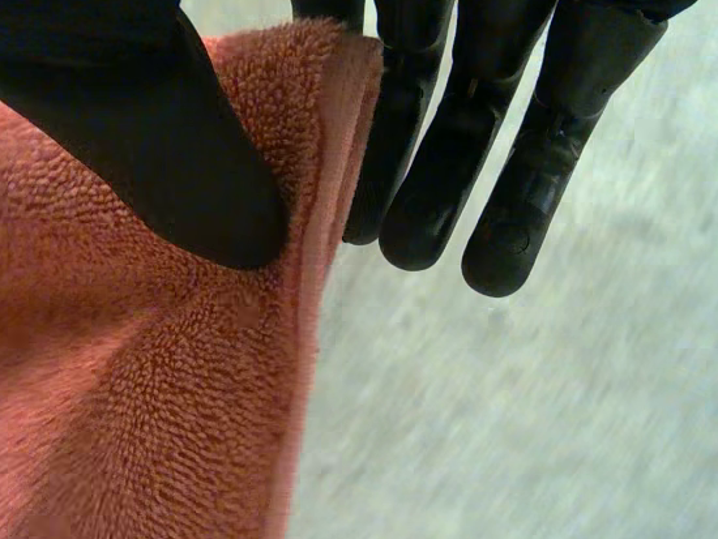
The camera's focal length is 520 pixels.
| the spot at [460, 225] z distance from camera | 0.640 m |
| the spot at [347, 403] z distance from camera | 0.614 m |
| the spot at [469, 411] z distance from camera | 0.589 m |
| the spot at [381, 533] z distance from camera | 0.575 m |
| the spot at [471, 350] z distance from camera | 0.603 m |
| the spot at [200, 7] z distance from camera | 0.779 m |
